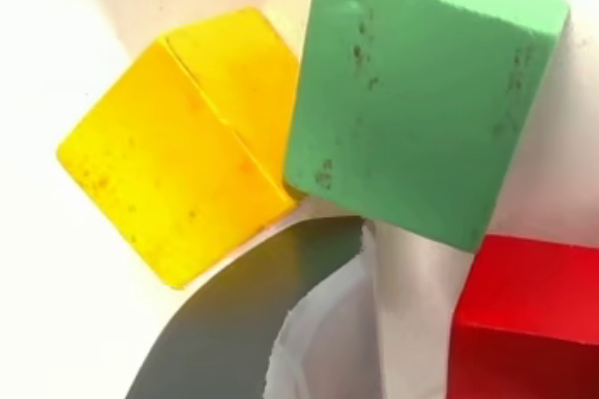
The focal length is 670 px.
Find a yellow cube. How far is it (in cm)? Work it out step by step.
Location: (179, 140)
Edge pixels: (136, 60), (274, 219)
Size in pixels = sqrt((274 - 136)**2 + (219 - 60)**2) = 211 px
Actual size ~ 3.9 cm
Depth = focal length * actual size / size in pixels = 670 * 3.9 / 211 = 12.4 cm
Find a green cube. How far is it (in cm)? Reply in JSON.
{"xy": [416, 89], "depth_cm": 11.0}
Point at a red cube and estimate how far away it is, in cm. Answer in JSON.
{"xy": [552, 355], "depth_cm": 12.0}
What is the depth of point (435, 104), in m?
0.110
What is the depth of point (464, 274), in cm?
16.9
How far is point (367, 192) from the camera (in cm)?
12.1
